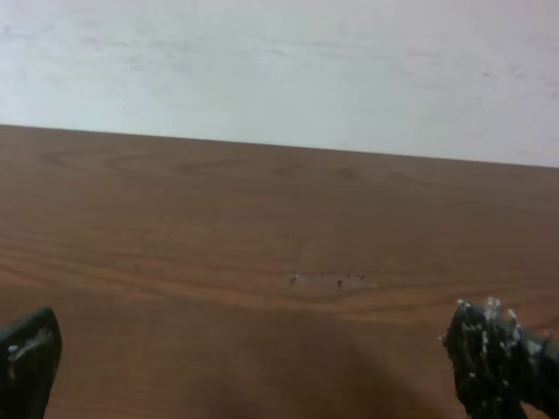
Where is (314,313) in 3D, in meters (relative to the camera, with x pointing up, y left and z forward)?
(-0.086, -0.028, 0.323)

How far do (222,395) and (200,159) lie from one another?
364mm

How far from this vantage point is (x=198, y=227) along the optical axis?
1.339 ft

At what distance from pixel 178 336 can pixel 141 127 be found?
417mm

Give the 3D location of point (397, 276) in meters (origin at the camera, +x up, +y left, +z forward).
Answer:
(-0.063, -0.110, 0.372)

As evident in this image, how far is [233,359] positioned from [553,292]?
0.303 m

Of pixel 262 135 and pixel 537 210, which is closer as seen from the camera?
pixel 537 210

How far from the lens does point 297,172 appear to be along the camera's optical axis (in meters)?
0.538

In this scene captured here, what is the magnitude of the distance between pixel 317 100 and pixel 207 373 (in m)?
0.431

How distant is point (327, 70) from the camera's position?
556 millimetres

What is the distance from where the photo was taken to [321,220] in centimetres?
44.1

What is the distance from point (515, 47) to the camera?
54.1 cm

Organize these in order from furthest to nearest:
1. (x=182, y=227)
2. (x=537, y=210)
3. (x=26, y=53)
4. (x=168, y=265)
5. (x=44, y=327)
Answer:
(x=26, y=53) → (x=537, y=210) → (x=182, y=227) → (x=168, y=265) → (x=44, y=327)

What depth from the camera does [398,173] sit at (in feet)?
1.849

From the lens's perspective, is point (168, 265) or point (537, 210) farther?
point (537, 210)

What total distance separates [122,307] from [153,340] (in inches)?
1.76

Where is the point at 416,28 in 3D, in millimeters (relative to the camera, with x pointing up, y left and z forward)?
(243, -182, 529)

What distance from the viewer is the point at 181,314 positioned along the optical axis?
307 millimetres

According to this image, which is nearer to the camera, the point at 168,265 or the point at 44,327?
the point at 44,327

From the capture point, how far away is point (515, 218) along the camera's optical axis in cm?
48.4

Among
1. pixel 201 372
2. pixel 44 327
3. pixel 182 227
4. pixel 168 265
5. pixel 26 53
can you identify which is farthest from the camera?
pixel 26 53

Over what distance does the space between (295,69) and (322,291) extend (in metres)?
0.347

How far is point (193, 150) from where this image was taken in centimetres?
57.1
